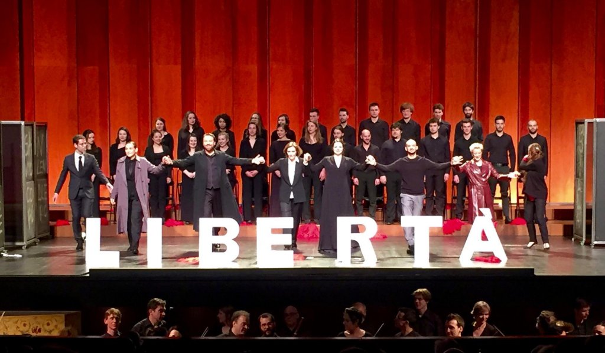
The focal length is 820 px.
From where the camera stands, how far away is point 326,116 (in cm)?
1381

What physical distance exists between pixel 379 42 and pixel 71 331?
24.5 ft

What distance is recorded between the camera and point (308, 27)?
543 inches

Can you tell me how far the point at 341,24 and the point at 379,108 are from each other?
1.56 meters

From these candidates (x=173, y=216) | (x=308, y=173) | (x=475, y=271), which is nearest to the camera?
(x=475, y=271)

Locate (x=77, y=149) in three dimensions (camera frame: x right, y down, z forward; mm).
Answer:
(-2805, -335, 10227)

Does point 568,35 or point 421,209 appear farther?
point 568,35

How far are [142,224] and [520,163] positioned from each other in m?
4.69

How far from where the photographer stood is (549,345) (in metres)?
3.88

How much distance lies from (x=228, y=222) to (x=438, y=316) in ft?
8.00

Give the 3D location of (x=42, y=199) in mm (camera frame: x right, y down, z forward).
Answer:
(-3571, 312, 11273)

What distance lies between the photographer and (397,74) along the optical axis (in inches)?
541

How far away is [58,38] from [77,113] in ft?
4.20

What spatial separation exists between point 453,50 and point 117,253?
723 cm

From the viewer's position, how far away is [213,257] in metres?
8.71

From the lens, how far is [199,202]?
9.62m

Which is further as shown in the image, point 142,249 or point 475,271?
point 142,249

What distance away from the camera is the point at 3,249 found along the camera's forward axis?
10.2 meters

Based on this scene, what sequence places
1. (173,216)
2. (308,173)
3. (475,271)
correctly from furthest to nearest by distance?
1. (173,216)
2. (308,173)
3. (475,271)

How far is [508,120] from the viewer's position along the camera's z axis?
13.5 meters

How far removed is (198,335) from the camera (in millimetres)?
8633

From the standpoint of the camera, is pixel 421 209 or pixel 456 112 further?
pixel 456 112

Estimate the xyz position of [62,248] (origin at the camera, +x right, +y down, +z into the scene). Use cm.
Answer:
(-307, 92, 1049)
